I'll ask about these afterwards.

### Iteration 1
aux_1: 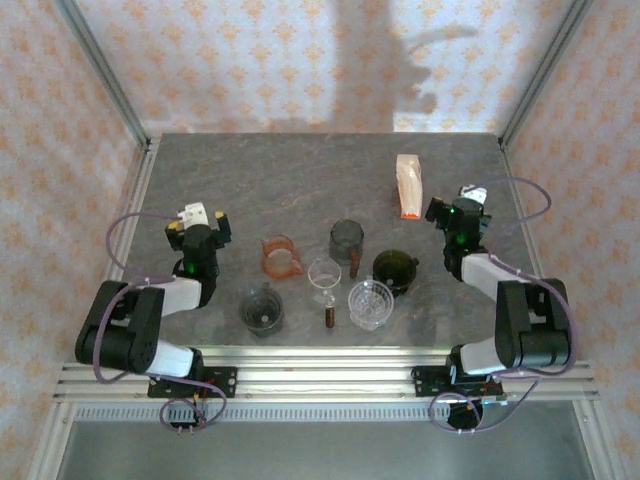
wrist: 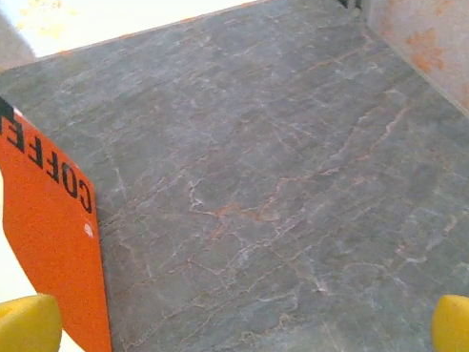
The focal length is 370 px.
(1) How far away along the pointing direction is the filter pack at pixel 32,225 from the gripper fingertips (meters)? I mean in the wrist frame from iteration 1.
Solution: Approximately 0.075 m

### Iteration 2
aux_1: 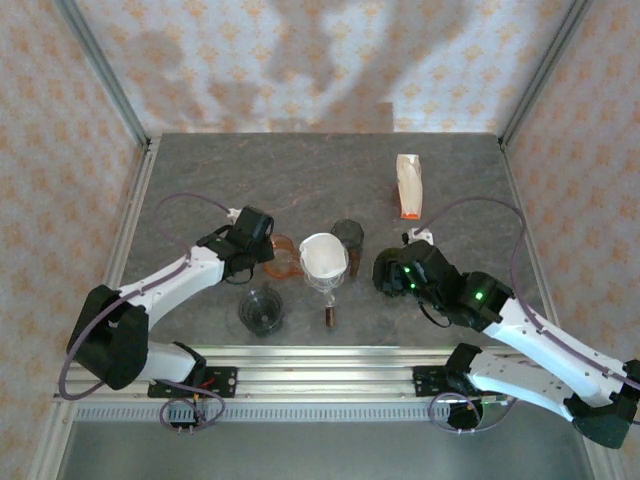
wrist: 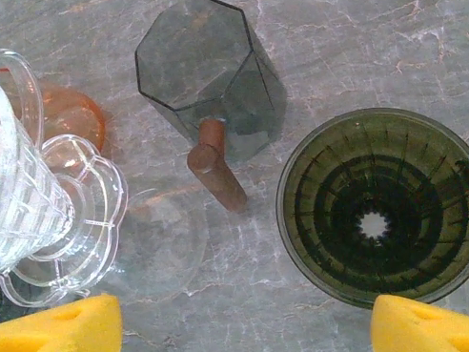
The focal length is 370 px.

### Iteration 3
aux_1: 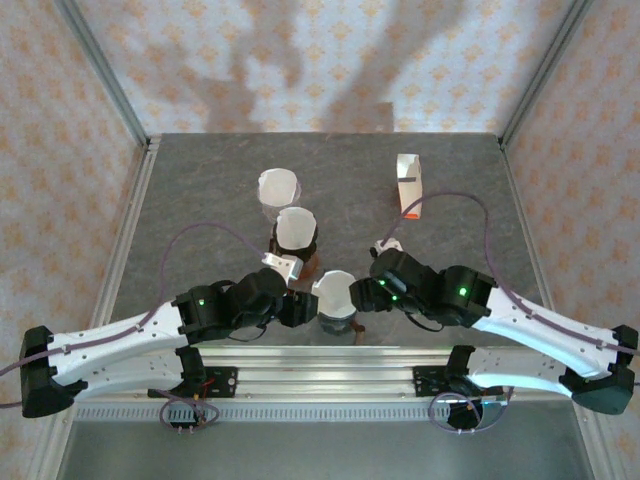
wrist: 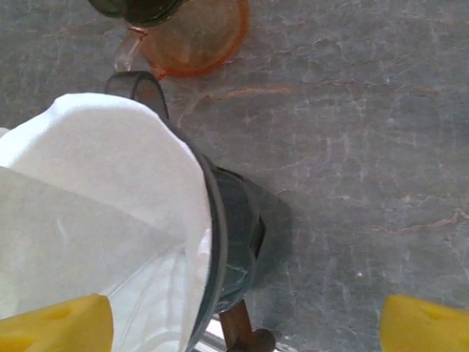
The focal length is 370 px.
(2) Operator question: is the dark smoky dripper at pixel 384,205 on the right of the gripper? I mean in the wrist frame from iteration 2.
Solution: Yes
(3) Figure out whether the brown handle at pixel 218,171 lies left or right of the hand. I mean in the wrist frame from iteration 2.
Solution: Left
